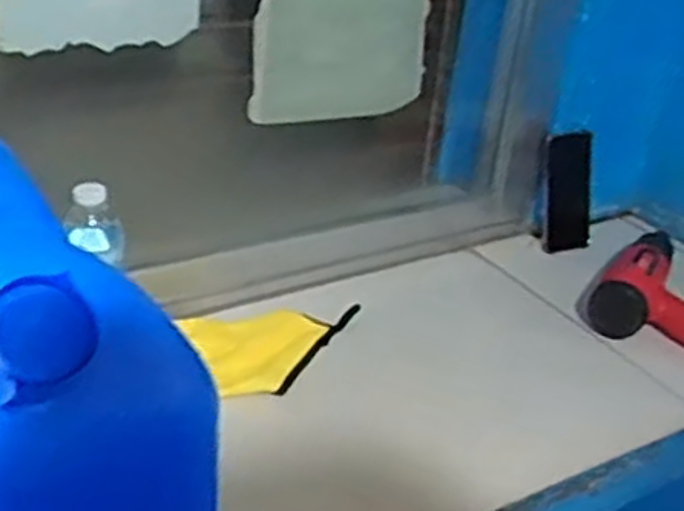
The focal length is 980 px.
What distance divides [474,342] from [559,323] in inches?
4.64

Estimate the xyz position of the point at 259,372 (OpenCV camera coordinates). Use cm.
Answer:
(-9.0, 12.9, 108.1)

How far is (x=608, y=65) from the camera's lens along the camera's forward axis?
133.2 cm

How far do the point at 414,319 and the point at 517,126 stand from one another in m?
0.405

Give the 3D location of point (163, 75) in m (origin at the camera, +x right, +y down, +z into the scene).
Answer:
(-0.223, -0.223, 1.227)

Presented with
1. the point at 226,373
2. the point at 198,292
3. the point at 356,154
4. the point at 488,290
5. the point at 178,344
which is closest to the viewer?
the point at 178,344

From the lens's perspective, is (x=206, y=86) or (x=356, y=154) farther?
(x=356, y=154)

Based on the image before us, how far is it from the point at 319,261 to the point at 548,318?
30.2cm

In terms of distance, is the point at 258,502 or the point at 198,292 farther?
the point at 198,292

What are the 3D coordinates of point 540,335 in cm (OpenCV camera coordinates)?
(24.9, 10.0, 122.7)

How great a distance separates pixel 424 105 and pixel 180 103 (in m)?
0.476

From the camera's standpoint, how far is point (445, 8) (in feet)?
4.963

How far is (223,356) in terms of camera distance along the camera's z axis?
42.34 inches

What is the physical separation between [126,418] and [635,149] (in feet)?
3.697

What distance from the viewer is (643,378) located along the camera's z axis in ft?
3.862

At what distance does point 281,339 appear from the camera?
3.735 feet

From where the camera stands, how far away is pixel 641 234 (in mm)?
1458

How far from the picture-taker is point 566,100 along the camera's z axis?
134.4 centimetres

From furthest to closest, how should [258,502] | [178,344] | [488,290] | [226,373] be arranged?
[488,290] > [226,373] > [258,502] > [178,344]

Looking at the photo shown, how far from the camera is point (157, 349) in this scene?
39.4cm

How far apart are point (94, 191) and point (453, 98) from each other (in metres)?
0.784

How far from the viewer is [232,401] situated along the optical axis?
103.1 cm
